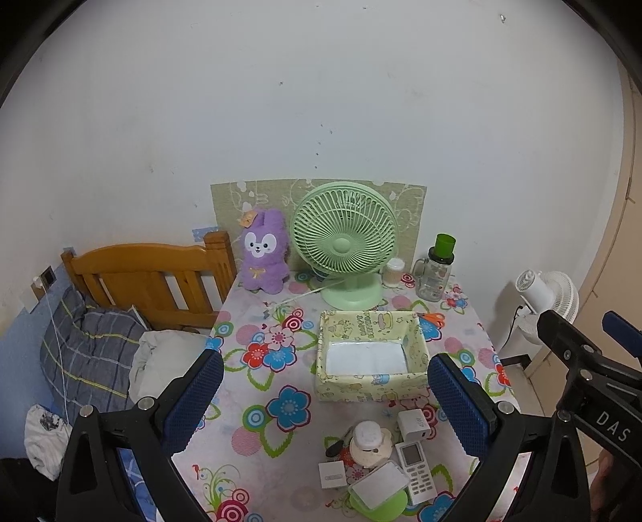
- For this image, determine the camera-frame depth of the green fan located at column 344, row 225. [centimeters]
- 44.0 centimeters
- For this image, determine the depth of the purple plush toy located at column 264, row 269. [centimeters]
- 64.0 centimeters
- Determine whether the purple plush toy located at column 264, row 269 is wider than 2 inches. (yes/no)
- yes
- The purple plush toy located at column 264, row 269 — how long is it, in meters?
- 0.224 meters
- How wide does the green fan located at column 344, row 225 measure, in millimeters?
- 215 millimeters
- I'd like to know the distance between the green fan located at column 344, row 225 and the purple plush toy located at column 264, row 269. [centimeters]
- 28.8 centimeters
